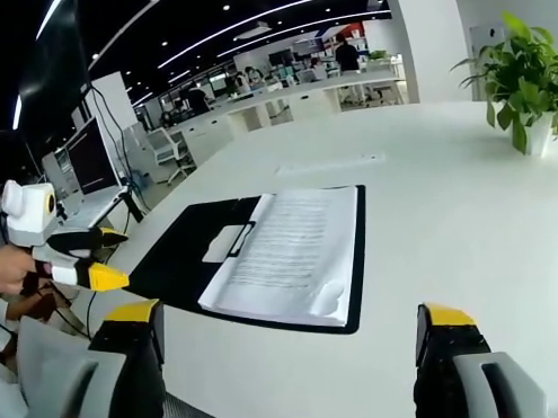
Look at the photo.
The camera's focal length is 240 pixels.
How much distance separates the camera from the point at x=158, y=334?
Answer: Approx. 0.08 meters.
Compared with the point at x=403, y=52, is the folder at x=186, y=245 farther from the camera? (yes/no)
Answer: No.
Distance of the point at x=241, y=201 relative to the folder at x=186, y=245?
Answer: Approx. 0.18 meters.
